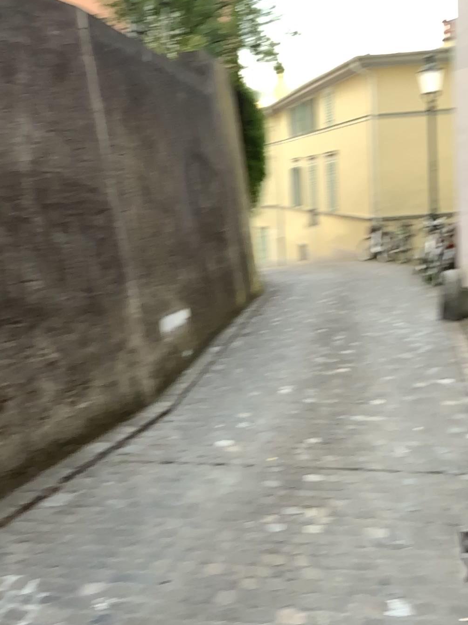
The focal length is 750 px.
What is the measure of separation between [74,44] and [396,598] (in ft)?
12.6

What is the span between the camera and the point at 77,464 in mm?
4219

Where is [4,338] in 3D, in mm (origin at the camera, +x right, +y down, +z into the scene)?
(-1197, 135, 3930)

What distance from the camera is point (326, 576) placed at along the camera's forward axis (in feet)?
9.58

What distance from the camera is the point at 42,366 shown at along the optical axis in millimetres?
4251

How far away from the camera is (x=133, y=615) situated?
106 inches

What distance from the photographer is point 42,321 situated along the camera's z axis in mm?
4280

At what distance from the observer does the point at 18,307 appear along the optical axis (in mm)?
4070

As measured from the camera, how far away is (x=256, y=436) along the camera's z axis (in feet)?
15.2

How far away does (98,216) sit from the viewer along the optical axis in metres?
4.97

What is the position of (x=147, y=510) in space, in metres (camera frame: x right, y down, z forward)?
(-0.41, 0.94, 3.60)

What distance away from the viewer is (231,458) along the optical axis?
429 centimetres

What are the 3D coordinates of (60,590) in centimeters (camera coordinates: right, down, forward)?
(-66, 105, 289)
